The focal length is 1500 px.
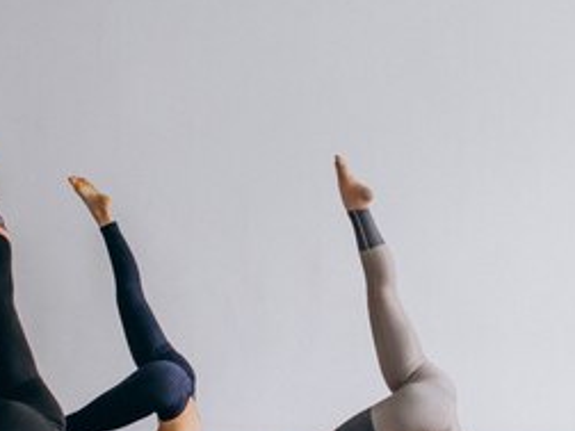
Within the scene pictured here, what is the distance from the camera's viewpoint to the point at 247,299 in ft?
27.5

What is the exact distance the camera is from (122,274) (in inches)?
249

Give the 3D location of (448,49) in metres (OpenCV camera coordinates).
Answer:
(0.89, -0.93, 8.35)

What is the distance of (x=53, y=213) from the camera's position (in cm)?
851

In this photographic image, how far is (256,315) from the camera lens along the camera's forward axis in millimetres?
8360

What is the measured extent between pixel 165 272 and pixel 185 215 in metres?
0.34

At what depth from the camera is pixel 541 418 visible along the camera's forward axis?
8.11m

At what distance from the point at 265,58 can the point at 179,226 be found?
41.7 inches

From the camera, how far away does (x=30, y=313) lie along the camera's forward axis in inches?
334

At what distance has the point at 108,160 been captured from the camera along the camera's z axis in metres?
8.52

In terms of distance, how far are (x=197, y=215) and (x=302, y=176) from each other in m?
0.62

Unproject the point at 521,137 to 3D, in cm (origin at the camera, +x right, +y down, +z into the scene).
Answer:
(129, -43, 826)

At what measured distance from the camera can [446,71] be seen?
8.35m

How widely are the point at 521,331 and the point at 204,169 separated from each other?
1983 mm

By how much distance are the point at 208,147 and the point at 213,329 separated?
3.35 feet

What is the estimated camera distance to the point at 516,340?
8.18m

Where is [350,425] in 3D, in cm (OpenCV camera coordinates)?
(20, 68, 486)

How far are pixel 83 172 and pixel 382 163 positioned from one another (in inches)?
66.1
